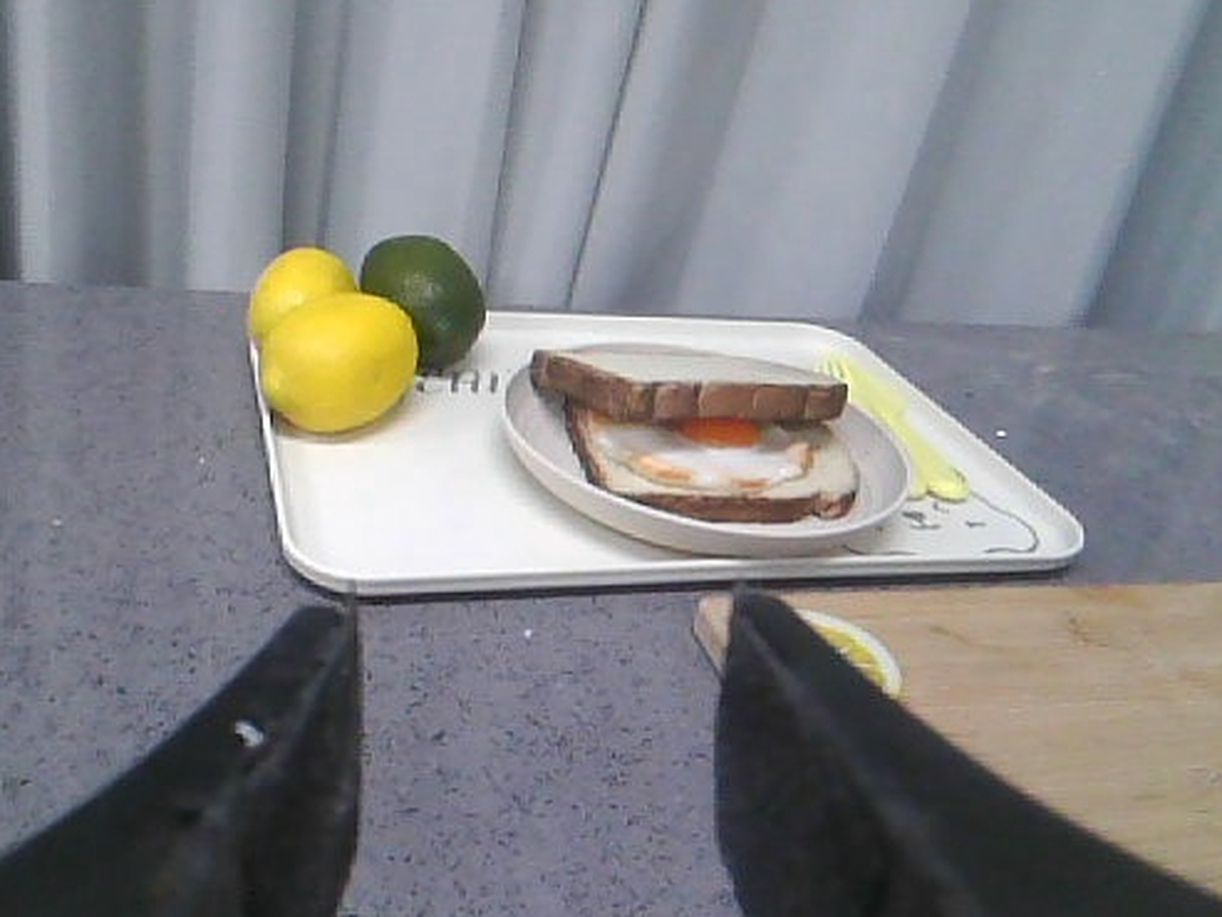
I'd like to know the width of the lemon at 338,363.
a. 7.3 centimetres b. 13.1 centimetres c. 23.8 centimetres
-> a.
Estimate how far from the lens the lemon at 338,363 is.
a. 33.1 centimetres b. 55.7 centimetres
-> b.
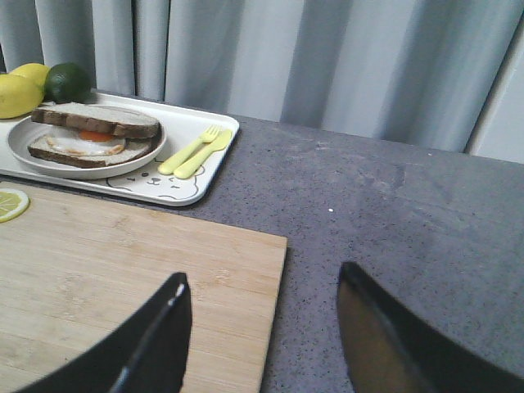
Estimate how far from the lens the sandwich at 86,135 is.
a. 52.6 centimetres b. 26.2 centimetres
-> a.
